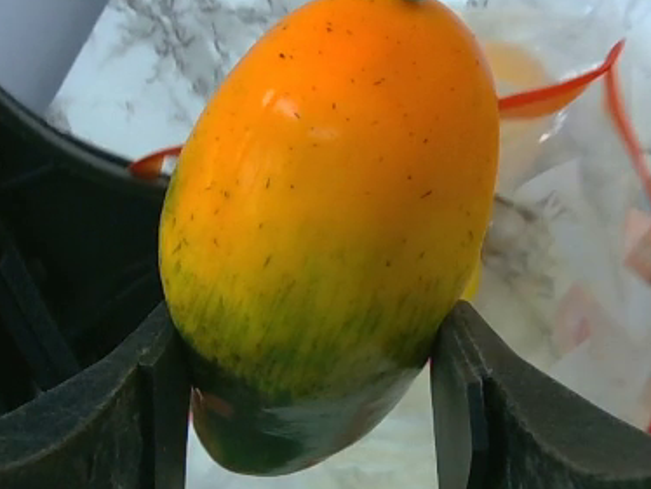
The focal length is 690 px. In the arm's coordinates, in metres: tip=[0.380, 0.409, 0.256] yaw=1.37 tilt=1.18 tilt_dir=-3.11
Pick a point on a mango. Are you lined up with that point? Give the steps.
Mango: pixel (329, 190)
Going straight down, the gripper lands at: (318, 311)
Error right in the image ≈ 0.026 m
Error up in the image ≈ 0.012 m
Image right, in the arm's axes = (cos(yaw), sin(yaw)) = (cos(1.37), sin(1.37)) = (0.199, 0.980)
Image up, in the arm's axes = (-sin(yaw), cos(yaw)) = (-0.980, 0.199)
Move = error right * image right + error up * image up = 0.026 * (0.199, 0.980) + 0.012 * (-0.980, 0.199) = (-0.007, 0.028) m
Goal = tip + move = (0.380, 0.409) + (-0.007, 0.028) = (0.373, 0.437) m
Distance to move = sqrt((-0.007)^2 + 0.028^2) = 0.029 m
Lined up (within 0.02 m)? 0.029 >= 0.02, so no
